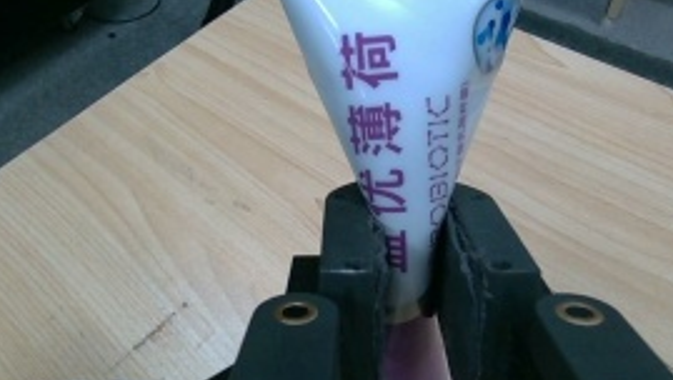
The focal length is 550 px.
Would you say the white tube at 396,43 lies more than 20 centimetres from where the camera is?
Nope
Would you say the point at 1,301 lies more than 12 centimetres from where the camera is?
Yep
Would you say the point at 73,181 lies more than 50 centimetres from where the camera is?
Nope
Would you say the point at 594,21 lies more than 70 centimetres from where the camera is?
Yep
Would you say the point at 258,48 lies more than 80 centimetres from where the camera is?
Nope
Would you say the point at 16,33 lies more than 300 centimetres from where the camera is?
Nope
